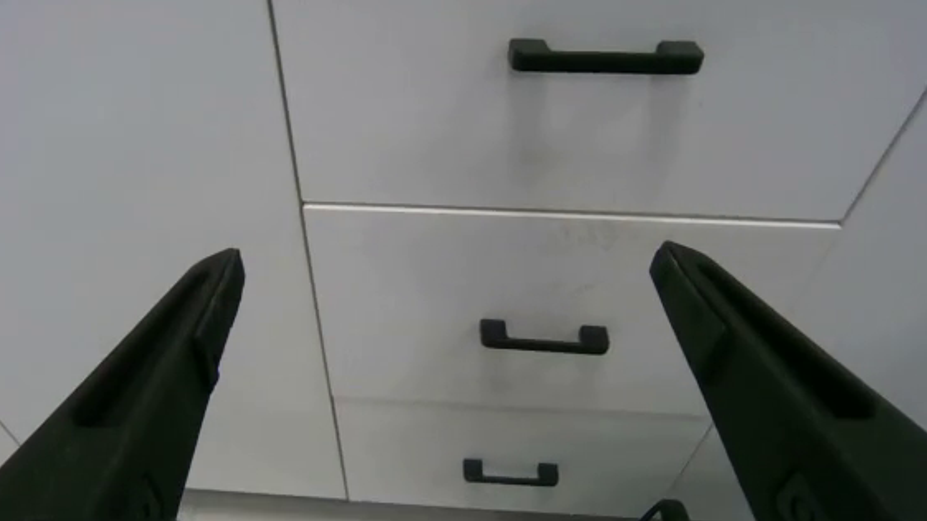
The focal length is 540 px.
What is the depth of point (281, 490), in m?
0.622
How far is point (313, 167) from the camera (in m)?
0.357
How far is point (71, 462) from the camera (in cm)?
7.3
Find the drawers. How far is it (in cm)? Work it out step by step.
Pixel: (380, 126)
Edge pixels: (291, 107), (912, 107)
Size in pixels = 912 − 291 = 621 px
Physical size ≈ 36.7 cm
Depth = focal length × physical size ÷ size in pixels = 540 × 36.7 ÷ 621 = 31.9 cm
